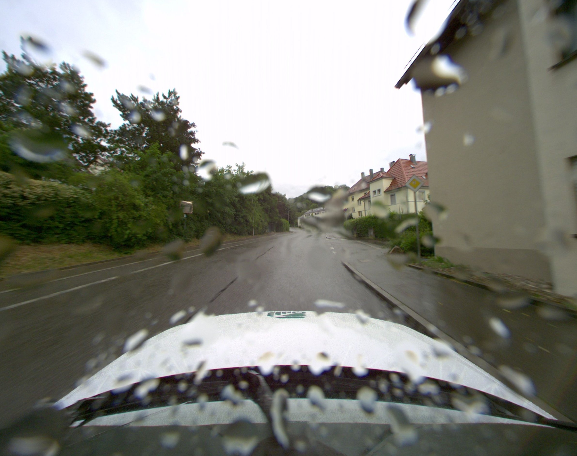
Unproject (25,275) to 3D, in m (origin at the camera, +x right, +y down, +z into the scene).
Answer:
(-8.10, 1.44, 7.08)

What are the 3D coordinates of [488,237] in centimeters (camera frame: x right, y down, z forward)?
(488, 23, 590)

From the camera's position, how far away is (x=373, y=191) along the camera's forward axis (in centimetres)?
3422

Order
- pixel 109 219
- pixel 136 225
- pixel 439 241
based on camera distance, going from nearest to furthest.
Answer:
1. pixel 439 241
2. pixel 109 219
3. pixel 136 225

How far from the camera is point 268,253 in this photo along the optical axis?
12468 mm

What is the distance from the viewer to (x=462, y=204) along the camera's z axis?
21.7 ft

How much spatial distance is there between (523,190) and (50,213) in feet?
48.2

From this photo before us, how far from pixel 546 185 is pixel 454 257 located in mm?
3287

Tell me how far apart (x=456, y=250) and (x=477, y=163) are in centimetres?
239

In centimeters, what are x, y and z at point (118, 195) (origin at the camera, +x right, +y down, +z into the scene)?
(-847, -161, 1148)

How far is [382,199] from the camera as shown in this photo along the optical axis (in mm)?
32952

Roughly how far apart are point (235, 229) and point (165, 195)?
42.1 feet

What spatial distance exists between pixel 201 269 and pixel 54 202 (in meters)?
6.85

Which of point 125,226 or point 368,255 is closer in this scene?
point 368,255

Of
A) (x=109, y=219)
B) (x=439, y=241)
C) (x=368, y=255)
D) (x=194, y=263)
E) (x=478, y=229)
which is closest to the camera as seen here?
(x=478, y=229)

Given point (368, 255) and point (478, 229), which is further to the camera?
point (368, 255)

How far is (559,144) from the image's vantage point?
3.92m

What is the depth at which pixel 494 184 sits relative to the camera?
5.63 meters

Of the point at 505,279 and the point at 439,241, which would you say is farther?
the point at 439,241

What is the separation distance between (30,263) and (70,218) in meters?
2.76

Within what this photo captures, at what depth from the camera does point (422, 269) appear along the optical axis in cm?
690

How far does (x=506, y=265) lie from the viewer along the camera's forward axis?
5469mm

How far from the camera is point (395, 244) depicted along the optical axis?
11081 mm
